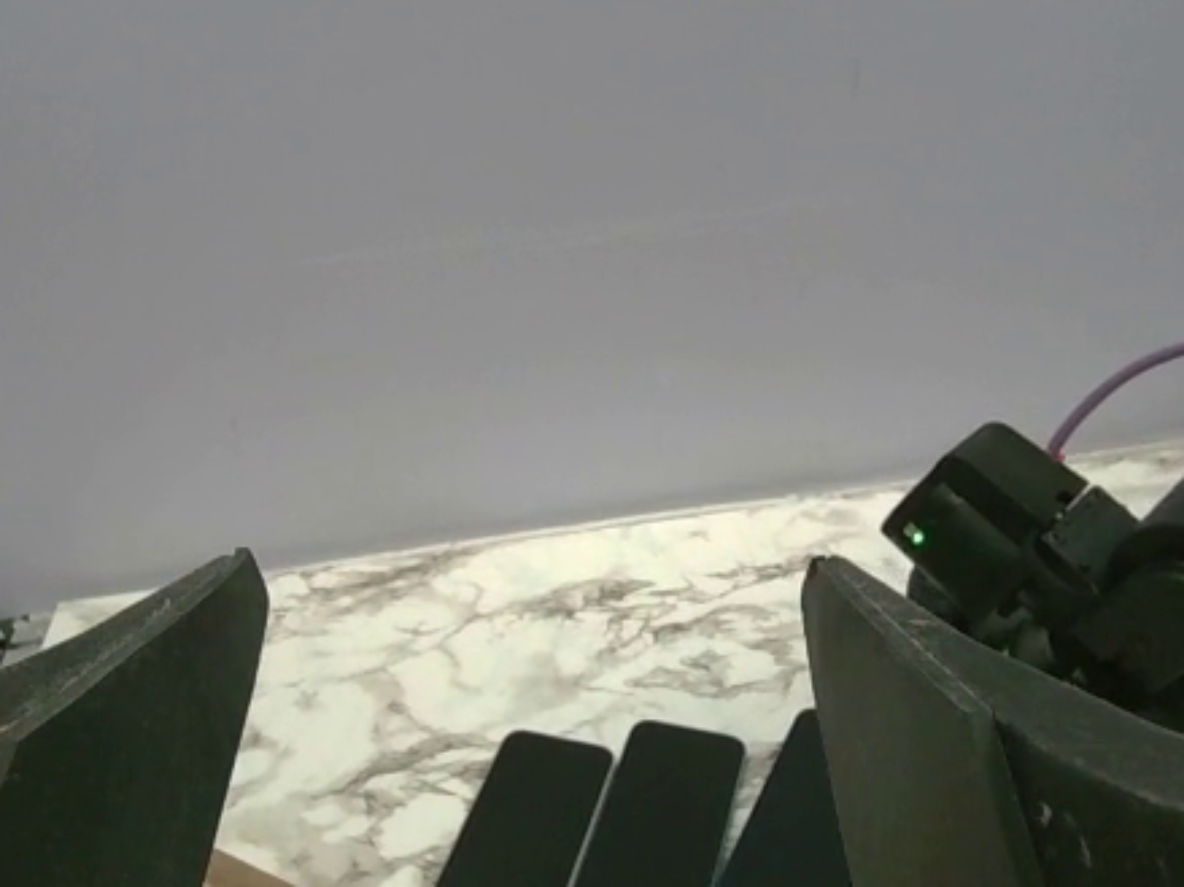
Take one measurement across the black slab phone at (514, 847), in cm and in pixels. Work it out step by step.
True size ≈ 6.7 cm
Edge pixels: (463, 830), (576, 868)
Size in the image = sqrt((576 - 463)^2 + (868 - 830)^2) = 119 px
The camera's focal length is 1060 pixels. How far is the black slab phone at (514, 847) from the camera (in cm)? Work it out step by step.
Distance from the camera = focal length * true size / size in the image = 1060 * 6.7 / 119 = 59.7 cm
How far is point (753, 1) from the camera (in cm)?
64.3
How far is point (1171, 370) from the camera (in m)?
0.851
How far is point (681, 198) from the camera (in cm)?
70.5
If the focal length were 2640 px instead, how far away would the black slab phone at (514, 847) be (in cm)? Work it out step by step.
Distance from the camera = focal length * true size / size in the image = 2640 * 6.7 / 119 = 148.6 cm
